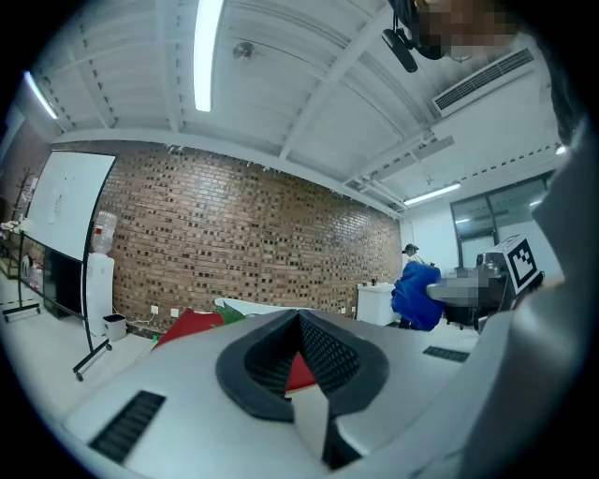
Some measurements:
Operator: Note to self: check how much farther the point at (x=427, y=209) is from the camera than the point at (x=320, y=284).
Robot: 0.90 meters
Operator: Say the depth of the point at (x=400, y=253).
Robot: 3.63 meters
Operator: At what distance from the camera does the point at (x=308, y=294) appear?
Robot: 2.12 meters
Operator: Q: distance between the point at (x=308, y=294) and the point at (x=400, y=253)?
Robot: 3.19 meters
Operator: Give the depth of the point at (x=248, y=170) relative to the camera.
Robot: 2.02 meters
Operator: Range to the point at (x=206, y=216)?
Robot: 1.65 meters
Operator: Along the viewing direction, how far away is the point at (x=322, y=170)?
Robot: 2.89 meters
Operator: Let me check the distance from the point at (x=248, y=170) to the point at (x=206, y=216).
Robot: 0.95 meters
